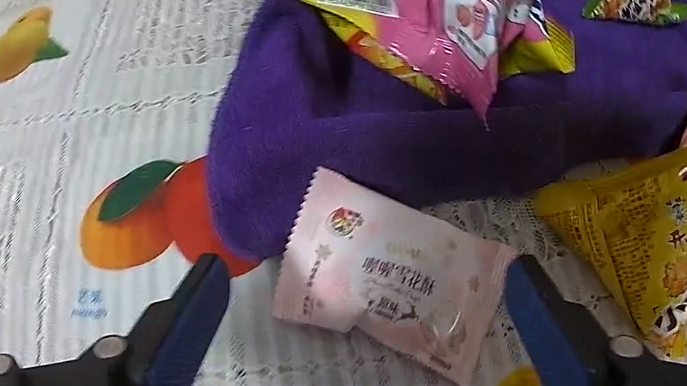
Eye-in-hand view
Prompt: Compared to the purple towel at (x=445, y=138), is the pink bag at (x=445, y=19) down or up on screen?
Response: Up.

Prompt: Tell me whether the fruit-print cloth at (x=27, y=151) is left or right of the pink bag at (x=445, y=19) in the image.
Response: Left.

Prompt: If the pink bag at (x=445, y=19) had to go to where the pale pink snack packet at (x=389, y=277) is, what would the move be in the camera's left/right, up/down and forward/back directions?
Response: Left: 2.0 cm; down: 8.4 cm; back: 1.1 cm.

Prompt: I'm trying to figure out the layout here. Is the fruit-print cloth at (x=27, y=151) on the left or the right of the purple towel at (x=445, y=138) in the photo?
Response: Left.

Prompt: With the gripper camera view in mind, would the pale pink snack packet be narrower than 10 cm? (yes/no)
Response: Yes.

